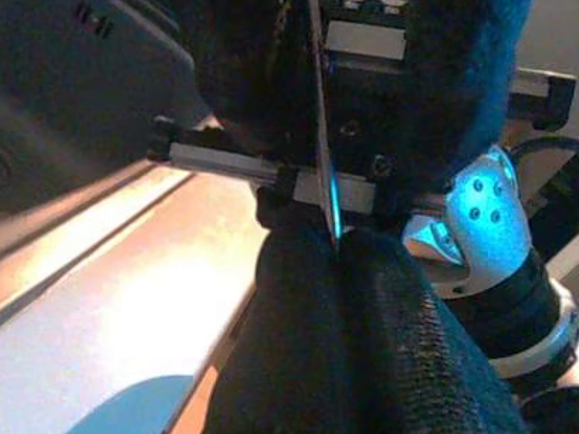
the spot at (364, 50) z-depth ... 4.7 inches.
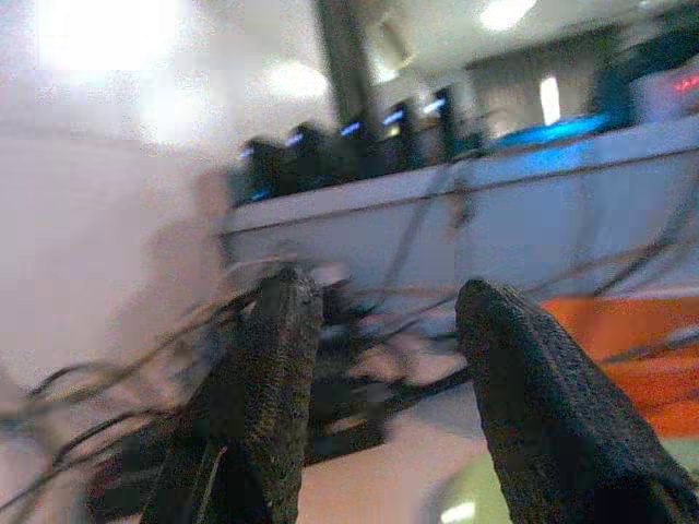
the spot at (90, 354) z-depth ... 19.1 inches.
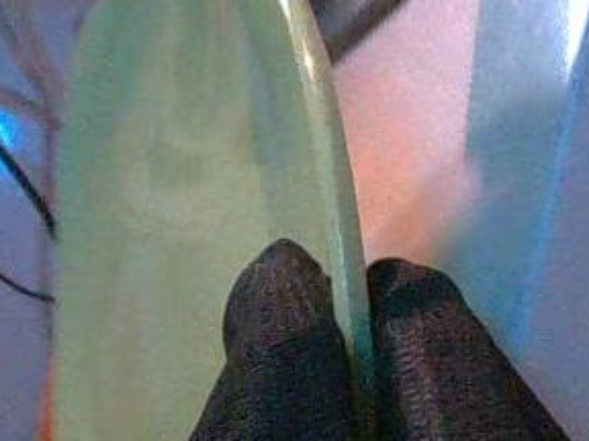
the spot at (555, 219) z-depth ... 4.9 inches.
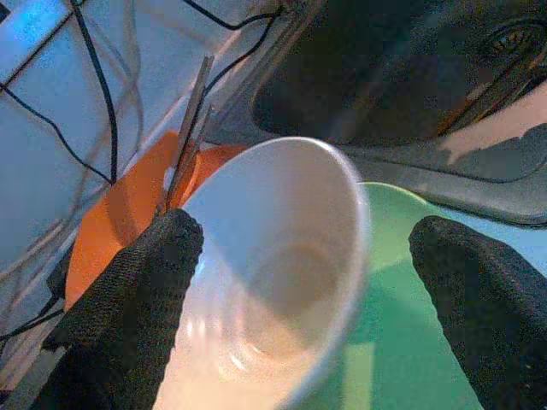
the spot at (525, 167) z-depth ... 7.4 inches.
